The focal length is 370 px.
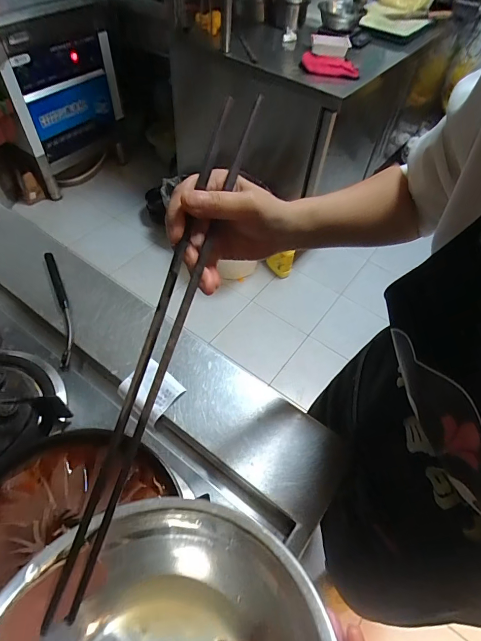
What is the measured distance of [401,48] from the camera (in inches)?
57.92

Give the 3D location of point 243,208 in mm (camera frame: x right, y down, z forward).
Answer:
(2, -87, 289)

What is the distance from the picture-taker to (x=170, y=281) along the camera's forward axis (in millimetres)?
272

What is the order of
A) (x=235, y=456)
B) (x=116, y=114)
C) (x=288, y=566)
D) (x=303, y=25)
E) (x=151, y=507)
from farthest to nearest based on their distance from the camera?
(x=116, y=114), (x=303, y=25), (x=235, y=456), (x=151, y=507), (x=288, y=566)

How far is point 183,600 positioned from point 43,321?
471mm

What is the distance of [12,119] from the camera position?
1.570 m

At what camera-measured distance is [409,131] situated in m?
2.334

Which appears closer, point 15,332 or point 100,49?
point 15,332

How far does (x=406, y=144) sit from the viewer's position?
2.354 meters

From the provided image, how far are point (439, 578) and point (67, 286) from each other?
65.6 cm

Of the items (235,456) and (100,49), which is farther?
(100,49)

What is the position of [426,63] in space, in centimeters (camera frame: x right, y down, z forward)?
(108.2, -149.8, 216.4)

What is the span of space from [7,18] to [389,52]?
4.463 feet

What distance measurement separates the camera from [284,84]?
1.213m

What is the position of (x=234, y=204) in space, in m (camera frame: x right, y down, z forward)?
(-0.005, -0.090, 0.288)

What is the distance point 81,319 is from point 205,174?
1492 millimetres

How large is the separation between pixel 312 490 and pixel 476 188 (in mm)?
375

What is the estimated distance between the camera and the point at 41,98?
1.489 metres

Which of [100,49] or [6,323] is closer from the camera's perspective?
[6,323]

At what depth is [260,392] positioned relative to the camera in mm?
1399

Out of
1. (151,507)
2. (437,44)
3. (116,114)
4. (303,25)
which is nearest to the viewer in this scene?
(151,507)

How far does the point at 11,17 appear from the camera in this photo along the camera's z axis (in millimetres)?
1214

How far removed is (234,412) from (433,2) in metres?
2.318
